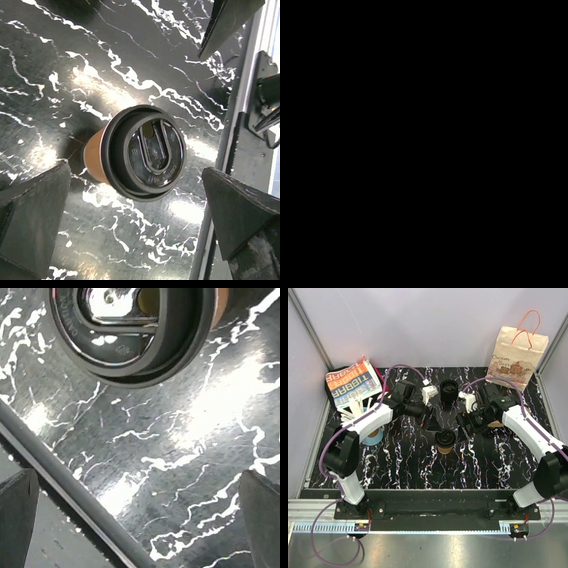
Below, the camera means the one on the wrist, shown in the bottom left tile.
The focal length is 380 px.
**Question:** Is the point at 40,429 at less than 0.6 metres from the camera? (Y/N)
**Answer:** Y

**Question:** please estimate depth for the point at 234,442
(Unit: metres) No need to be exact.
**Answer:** roughly 0.29 metres

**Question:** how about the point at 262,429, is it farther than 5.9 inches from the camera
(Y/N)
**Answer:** Y

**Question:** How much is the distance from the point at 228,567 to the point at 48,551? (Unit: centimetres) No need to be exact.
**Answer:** roughly 19 centimetres

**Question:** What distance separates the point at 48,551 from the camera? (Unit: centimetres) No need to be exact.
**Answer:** roughly 41 centimetres

